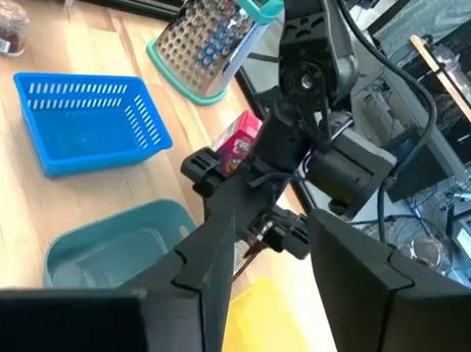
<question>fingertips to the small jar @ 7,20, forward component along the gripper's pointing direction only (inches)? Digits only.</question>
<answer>12.3</answer>
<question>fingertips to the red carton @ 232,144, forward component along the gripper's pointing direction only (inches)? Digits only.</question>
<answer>13.0</answer>
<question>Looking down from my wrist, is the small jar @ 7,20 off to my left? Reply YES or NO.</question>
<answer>YES</answer>
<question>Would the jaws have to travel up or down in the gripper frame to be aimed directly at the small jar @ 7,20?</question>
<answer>up</answer>
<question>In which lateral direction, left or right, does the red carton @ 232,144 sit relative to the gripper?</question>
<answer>left</answer>
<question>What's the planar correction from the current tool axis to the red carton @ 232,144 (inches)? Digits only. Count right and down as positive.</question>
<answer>-1.0, 2.8</answer>
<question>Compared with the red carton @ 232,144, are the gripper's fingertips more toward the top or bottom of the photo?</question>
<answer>bottom</answer>
